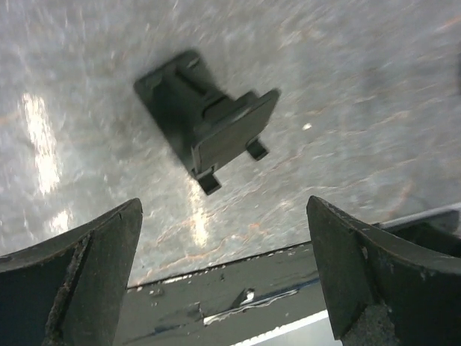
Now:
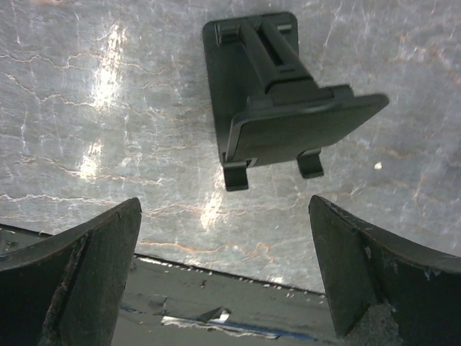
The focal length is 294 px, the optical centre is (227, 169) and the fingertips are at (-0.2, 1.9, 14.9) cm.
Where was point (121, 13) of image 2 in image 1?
[67, 102]
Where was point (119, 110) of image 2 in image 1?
[97, 174]
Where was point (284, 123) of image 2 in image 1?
[227, 134]
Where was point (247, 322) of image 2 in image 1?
[270, 290]
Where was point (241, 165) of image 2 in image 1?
[209, 172]
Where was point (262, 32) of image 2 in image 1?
[180, 73]
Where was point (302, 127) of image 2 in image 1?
[239, 131]
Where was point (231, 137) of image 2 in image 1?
[195, 157]
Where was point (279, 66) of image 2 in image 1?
[203, 96]
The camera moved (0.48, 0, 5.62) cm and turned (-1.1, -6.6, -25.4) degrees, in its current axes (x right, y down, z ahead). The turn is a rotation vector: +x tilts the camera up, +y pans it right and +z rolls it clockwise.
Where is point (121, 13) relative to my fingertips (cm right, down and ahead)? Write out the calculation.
In image 1: (67, 102)
Lens distortion: small
With the camera's turn undone = (67, 102) rotated by (1.1, 6.6, 25.4) degrees = (149, 47)
Disparity in y = 47 - 13 = 34 px
Pixels from centre = 47 - 169 = -122 px
Depth = (focal length * move down - pixels from centre * move ahead) / disparity = (294 * 0 - (-122) * 5.62) / 34 = (0 - (-685.64)) / 34 = 685.64 / 34 = 20.2 cm
Right of the camera ≈ -7.4 cm
Down from the camera ≈ -10.9 cm
From the fingertips = (right, down, depth) - fingertips = (-7.4, -10.9, 20.2) - (-0.2, 1.9, 14.9) = (-7.2, -12.8, 5.3) cm
Between the fingers? no
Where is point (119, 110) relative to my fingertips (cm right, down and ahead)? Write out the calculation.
In image 1: (97, 174)
Lens distortion: small
With the camera's turn undone = (97, 174) rotated by (1.1, 6.6, 25.4) degrees = (146, 122)
Disparity in x = 146 - 119 = 27 px
Pixels from centre = 146 - 227 = -81 px
Depth = (focal length * move right - pixels from centre * move ahead) / disparity = (294 * 0.48 - (-81) * 5.62) / 27 = (141.12 - (-455.22)) / 27 = 596.34 / 27 = 22.1 cm
Right of the camera = (x - centre x) * depth / focal length = (119 - 227) * 22.1 / 294 = -8.1 cm
Down from the camera = (y - centre y) * depth / focal length = (110 - 169) * 22.1 / 294 = -4.4 cm
From the fingertips = (right, down, depth) - fingertips = (-8.1, -4.4, 22.1) - (-0.2, 1.9, 14.9) = (-7.9, -6.3, 7.2) cm
Between the fingers? no
